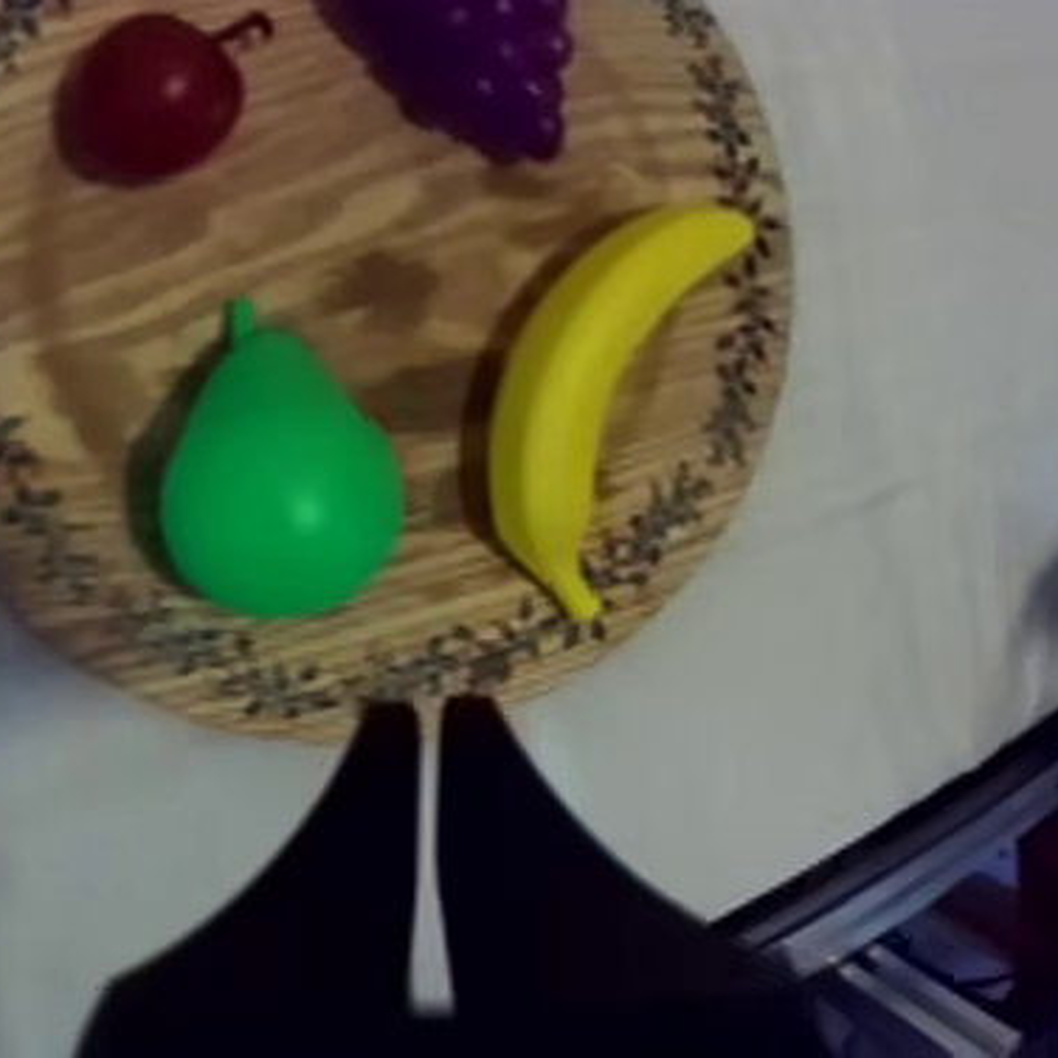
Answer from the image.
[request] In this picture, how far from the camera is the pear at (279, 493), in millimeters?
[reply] Looks like 300 mm.
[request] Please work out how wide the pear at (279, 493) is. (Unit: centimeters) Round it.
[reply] 7 cm wide.
